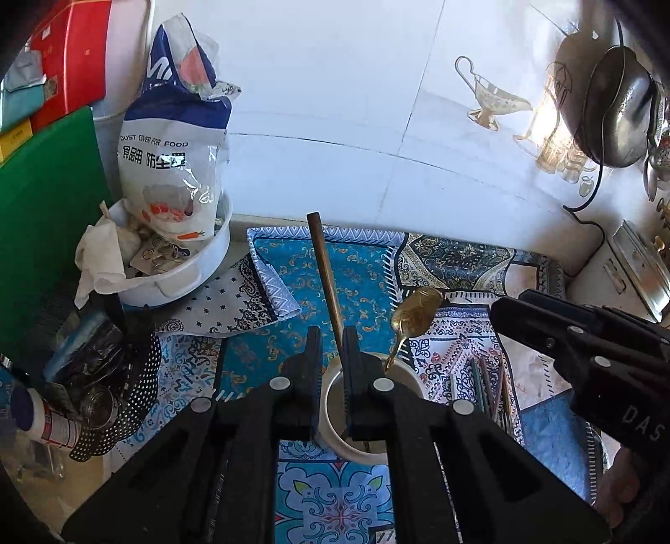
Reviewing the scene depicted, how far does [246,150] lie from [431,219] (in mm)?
286

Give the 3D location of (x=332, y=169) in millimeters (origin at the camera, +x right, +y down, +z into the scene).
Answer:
(-5, -130, 316)

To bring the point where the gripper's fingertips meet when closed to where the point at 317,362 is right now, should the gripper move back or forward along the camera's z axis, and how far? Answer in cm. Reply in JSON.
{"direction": "back", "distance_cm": 3.6}

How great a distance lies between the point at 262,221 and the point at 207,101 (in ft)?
0.732

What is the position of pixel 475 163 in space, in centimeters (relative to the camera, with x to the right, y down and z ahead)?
(19.5, -14.8, 29.9)

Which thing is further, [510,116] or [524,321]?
[510,116]

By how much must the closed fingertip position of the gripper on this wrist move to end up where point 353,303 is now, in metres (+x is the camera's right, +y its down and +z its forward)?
(0.024, 0.011, 0.218)

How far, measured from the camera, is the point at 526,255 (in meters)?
0.414

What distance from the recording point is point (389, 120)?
0.876 ft

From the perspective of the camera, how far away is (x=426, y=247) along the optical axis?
39.0cm

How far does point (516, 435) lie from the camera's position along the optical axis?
23.5cm

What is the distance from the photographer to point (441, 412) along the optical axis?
0.220 feet

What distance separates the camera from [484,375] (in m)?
0.297

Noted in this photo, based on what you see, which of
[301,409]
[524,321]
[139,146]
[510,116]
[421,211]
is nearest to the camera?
[301,409]

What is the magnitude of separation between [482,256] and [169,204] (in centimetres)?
46.3

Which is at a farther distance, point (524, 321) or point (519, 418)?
point (519, 418)

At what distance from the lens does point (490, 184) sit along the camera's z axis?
0.321 m

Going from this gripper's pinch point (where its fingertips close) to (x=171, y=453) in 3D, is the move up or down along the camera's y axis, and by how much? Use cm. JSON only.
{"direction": "down", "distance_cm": 1.8}

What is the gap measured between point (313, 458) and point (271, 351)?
13.0 cm

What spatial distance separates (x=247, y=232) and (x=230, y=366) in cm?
17.2

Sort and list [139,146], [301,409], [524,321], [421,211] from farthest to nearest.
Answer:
[421,211] → [139,146] → [524,321] → [301,409]

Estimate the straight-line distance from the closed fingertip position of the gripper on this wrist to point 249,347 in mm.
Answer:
187

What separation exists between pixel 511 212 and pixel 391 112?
0.866 ft

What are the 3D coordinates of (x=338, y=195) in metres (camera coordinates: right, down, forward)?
(0.004, -0.102, 0.346)

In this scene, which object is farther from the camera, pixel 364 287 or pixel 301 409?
pixel 364 287

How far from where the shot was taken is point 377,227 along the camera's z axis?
386 mm

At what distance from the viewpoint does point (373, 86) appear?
23.5 centimetres
